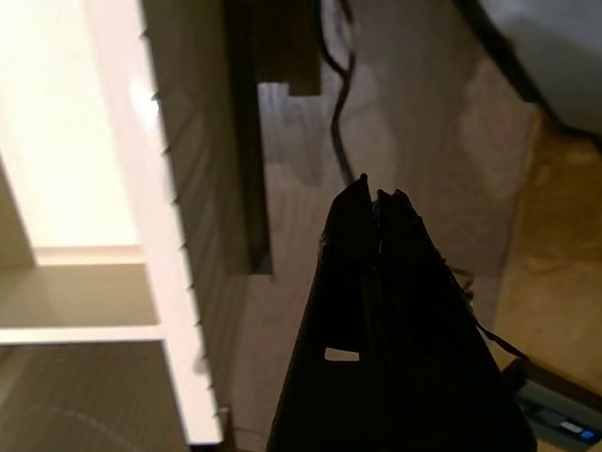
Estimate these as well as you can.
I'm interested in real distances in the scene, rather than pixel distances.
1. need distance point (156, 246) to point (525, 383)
It comes to 802 millimeters.
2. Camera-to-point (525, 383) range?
Close to 838 millimeters.
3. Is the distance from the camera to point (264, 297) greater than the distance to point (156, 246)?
Yes
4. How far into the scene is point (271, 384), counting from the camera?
Roughly 857 millimeters from the viewpoint.
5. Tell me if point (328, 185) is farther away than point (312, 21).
Yes
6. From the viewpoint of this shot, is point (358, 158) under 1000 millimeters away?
Yes
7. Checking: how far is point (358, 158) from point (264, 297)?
I get 256 millimeters.
